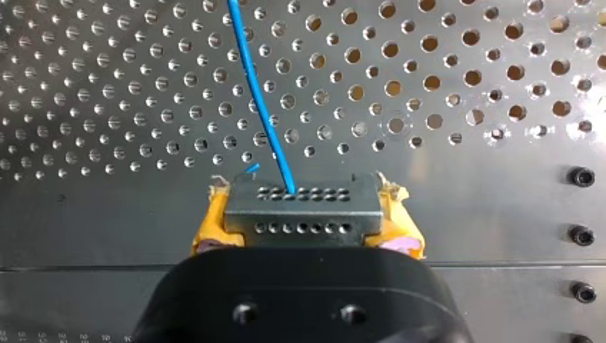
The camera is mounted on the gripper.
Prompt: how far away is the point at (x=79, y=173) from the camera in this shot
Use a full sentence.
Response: The point at (x=79, y=173) sits 318 mm from the camera.

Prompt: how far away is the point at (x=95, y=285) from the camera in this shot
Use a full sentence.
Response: The point at (x=95, y=285) sits 332 mm from the camera.

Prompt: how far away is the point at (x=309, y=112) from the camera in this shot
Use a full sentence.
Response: The point at (x=309, y=112) sits 264 mm from the camera.

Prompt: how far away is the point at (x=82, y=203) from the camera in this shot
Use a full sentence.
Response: The point at (x=82, y=203) sits 322 mm from the camera.

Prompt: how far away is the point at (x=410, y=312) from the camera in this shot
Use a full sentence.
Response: The point at (x=410, y=312) sits 74 mm from the camera.

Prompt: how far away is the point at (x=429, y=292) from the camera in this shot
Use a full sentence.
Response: The point at (x=429, y=292) sits 80 mm from the camera.

